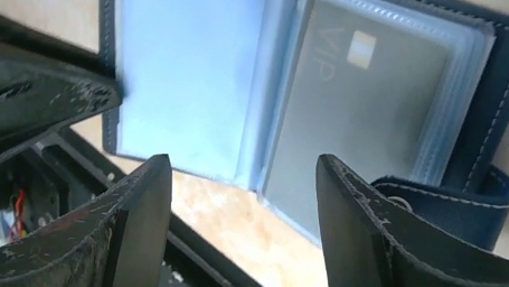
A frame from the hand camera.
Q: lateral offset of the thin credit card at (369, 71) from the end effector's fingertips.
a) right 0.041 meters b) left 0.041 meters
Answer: a
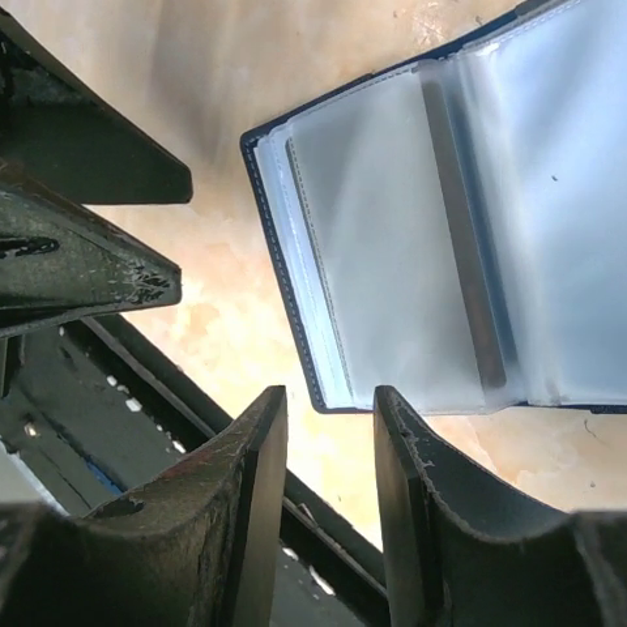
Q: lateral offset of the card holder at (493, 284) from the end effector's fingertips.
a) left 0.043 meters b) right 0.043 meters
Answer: b
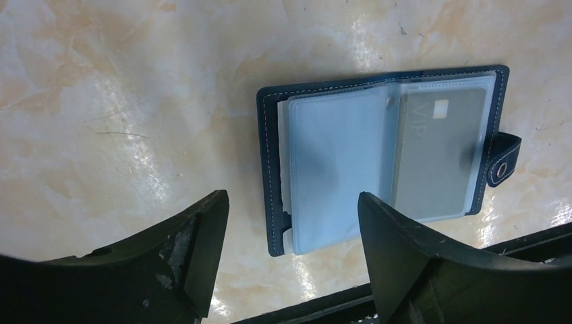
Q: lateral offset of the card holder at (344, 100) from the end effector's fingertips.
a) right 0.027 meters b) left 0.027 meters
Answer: a
